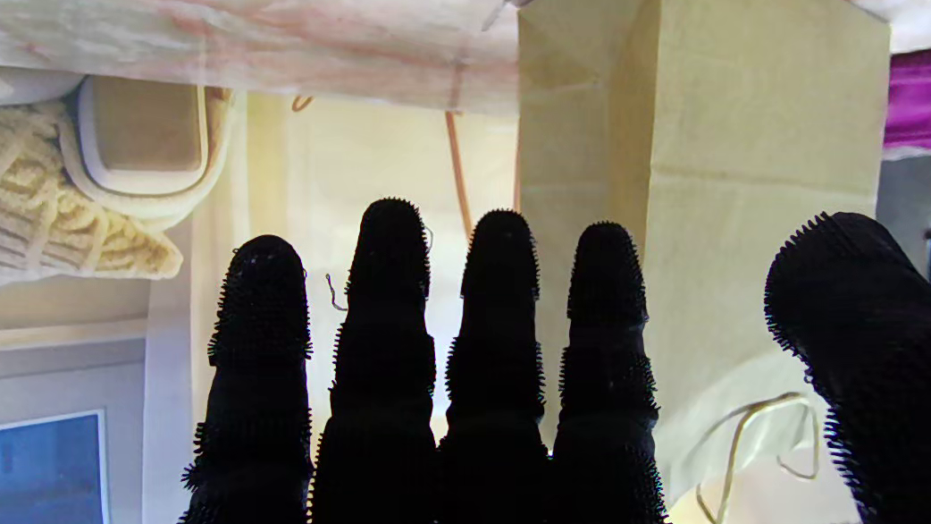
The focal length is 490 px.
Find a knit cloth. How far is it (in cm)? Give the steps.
Location: (7, 224)
Endpoints: (35, 104), (48, 276)
Apparent size = √((48 - 35)² + (276 - 104)²) = 172 px
Real size ≈ 15.6 cm
Depth = focal length × real size / apparent size = 490 × 15.6 / 172 = 44.4 cm
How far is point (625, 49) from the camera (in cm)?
22.4
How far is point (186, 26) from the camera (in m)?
0.320
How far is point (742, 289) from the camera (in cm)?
24.4
